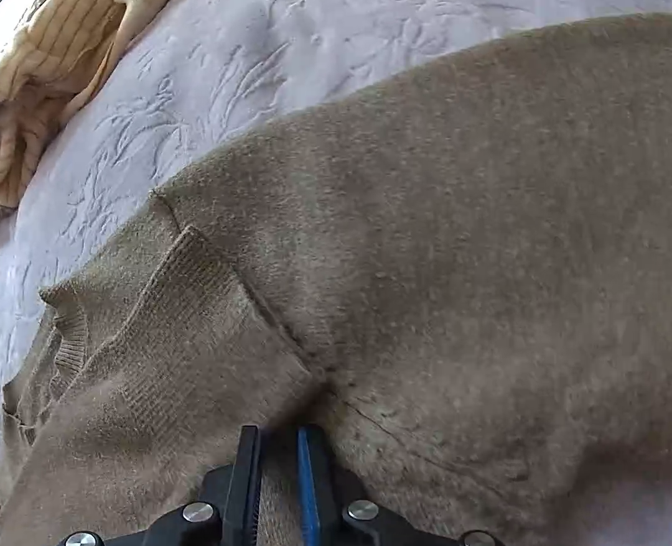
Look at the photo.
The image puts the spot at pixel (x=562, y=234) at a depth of 7.6 cm.
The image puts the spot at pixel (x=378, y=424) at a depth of 8.2 cm.
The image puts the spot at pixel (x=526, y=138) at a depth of 8.7 cm.
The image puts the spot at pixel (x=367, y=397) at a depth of 8.6 cm.
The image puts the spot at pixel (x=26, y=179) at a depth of 29.8 cm.
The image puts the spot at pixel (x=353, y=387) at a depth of 8.9 cm.
